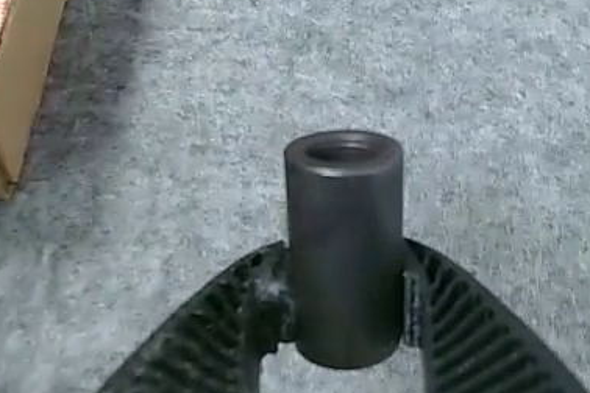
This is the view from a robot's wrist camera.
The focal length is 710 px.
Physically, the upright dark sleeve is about 41 mm in length.
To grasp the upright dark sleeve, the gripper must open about 19 mm.
